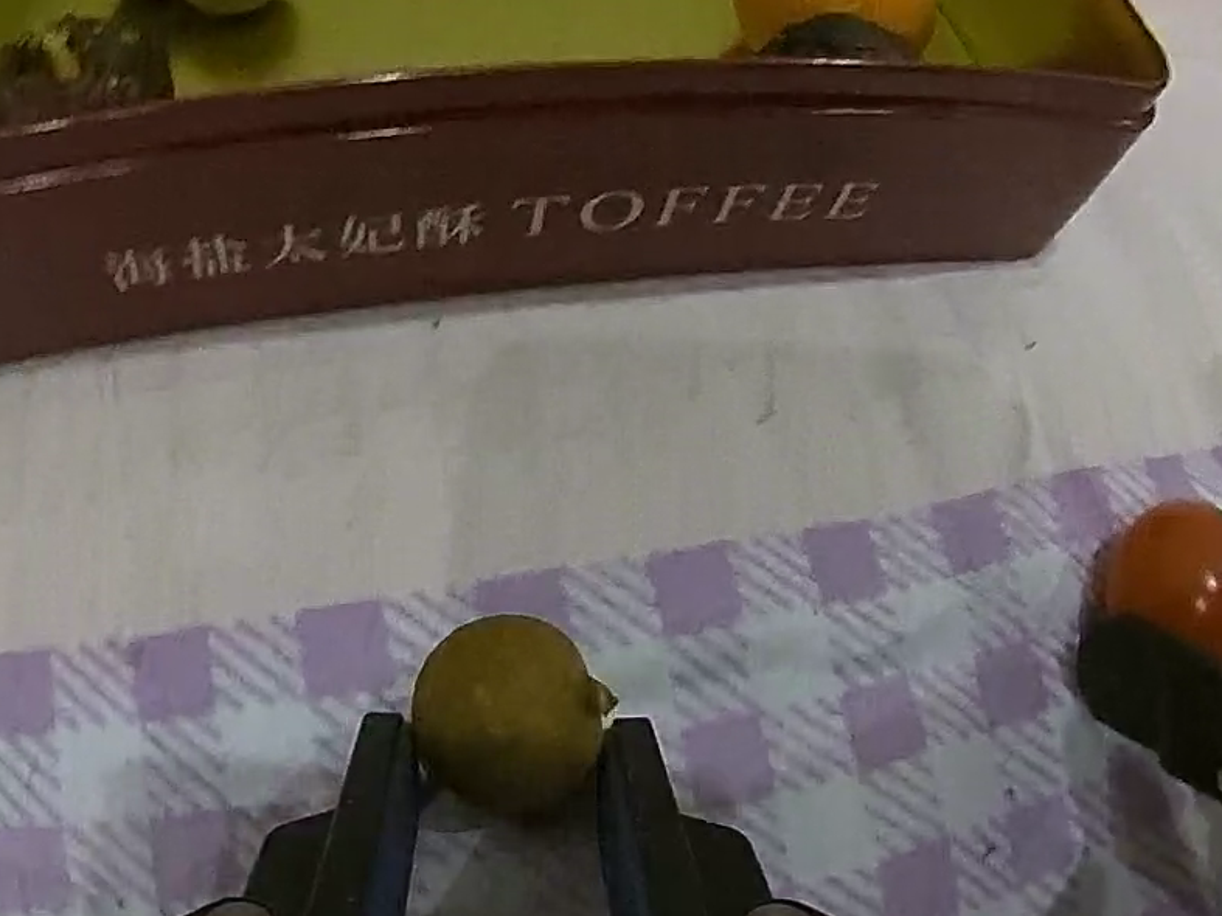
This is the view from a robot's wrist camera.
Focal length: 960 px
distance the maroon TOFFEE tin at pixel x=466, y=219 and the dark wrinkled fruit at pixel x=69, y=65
3.0 inches
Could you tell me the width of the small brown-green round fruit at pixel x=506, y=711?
0.9 inches
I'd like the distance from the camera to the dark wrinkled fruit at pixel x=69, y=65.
5.5 inches
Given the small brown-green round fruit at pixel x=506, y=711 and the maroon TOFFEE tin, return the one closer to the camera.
the small brown-green round fruit
